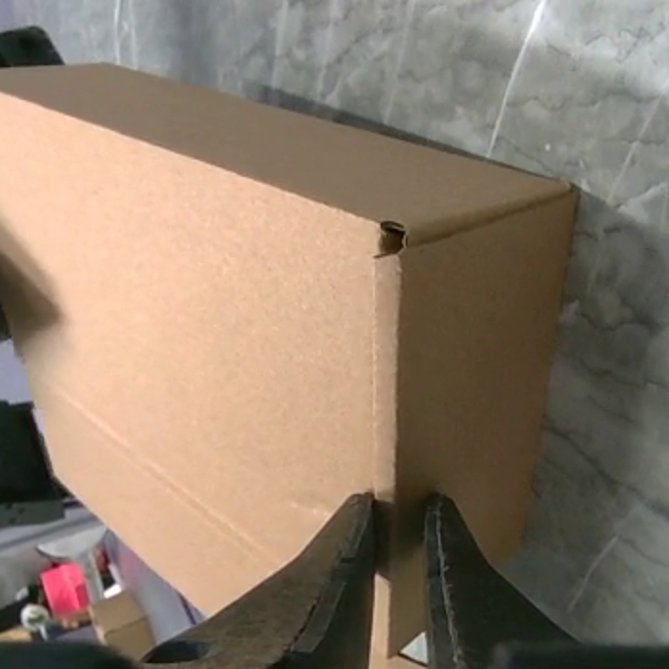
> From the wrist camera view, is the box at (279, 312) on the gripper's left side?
Yep.
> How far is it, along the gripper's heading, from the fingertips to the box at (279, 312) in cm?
2.4 cm ahead.
